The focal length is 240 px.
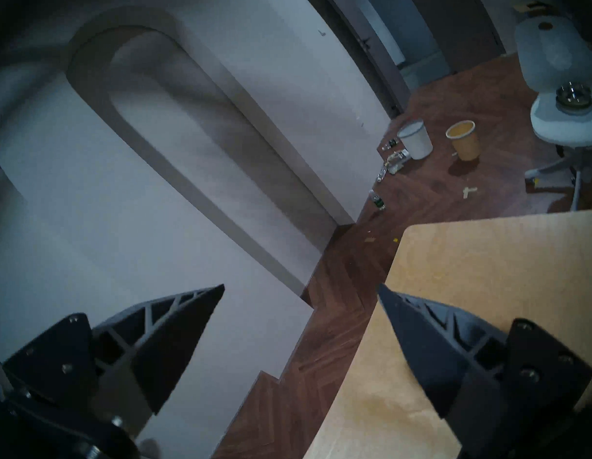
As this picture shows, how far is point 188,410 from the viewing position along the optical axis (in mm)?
1206

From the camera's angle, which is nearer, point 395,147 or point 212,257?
point 212,257

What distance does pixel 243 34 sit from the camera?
4.781 feet

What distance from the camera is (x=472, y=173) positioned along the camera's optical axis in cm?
141.1

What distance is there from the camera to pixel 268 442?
1097 mm

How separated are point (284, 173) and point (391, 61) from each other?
2.481 m

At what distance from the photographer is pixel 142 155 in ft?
3.981

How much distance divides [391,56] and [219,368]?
218.48 inches

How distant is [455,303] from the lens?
0.323 metres

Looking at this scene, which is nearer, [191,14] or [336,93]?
[191,14]

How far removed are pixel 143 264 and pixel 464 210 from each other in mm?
1713

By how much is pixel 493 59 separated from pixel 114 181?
3.847 m

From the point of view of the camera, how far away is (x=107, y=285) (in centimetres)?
105.4

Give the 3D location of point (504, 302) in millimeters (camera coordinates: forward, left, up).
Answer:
(273, -280, -99)

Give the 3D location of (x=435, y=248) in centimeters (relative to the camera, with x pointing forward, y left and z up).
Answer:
(41.0, -25.2, -3.6)

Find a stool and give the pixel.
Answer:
(562,118)

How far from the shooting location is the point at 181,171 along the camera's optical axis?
1343 mm

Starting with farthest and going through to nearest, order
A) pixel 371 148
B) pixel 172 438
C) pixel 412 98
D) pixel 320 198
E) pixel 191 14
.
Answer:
1. pixel 412 98
2. pixel 371 148
3. pixel 320 198
4. pixel 191 14
5. pixel 172 438
